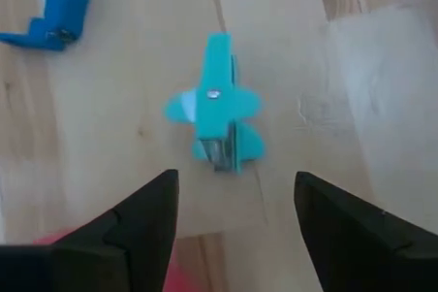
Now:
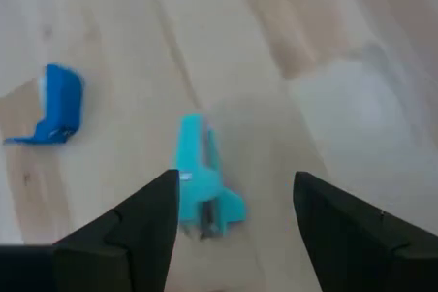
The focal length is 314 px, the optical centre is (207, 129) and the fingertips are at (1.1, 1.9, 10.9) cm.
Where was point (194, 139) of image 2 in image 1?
[229, 55]
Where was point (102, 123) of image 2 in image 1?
[105, 35]
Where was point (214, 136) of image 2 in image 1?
[238, 65]
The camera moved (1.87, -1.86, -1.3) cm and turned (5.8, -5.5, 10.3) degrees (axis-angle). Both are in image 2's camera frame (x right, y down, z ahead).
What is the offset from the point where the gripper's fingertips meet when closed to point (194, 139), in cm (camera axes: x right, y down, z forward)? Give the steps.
Same point in image 1: (229, 55)
Lens distortion: small
With the camera's turn undone = (229, 55) rotated by (-5.8, 5.5, -10.3) degrees = (248, 82)
Disparity in y = 82 - 139 = -57 px
Pixels from centre = 82 - 129 = -47 px
Depth = (focal length * move down - pixels from centre * move ahead) / disparity = (314 * (-1.86) - (-47) * (-1.3)) / (-57) = (-584.04 - 61.1) / (-57) = -645.14 / (-57) = 11.3 cm
Right of the camera = (x - centre x) * depth / focal length = (194 - 207) * 11.3 / 314 = -0.5 cm
Down from the camera = (y - centre y) * depth / focal length = (139 - 129) * 11.3 / 314 = 0.4 cm
From the fingertips = (right, down, depth) - fingertips = (-0.5, 0.4, 11.3) - (1.1, 1.9, 10.9) = (-1.6, -1.5, 0.4) cm
Is that point where the fingertips would close? maybe
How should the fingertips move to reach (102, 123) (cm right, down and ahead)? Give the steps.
Same point in image 1: (105, 35)
Lens distortion: small
With the camera's turn undone = (105, 35) rotated by (-5.8, 5.5, -10.3) degrees = (128, 87)
Disparity in y = 87 - 123 = -36 px
Pixels from centre = 87 - 129 = -42 px
Depth = (focal length * move down - pixels from centre * move ahead) / disparity = (314 * (-1.86) - (-42) * (-1.3)) / (-36) = (-584.04 - 54.6) / (-36) = -638.64 / (-36) = 17.7 cm
Right of the camera = (x - centre x) * depth / focal length = (102 - 207) * 17.7 / 314 = -5.9 cm
Down from the camera = (y - centre y) * depth / focal length = (123 - 129) * 17.7 / 314 = -0.3 cm
From the fingertips = (right, down, depth) - fingertips = (-5.9, -0.3, 17.7) - (1.1, 1.9, 10.9) = (-7.0, -2.2, 6.8) cm
Is that point where the fingertips would close? no
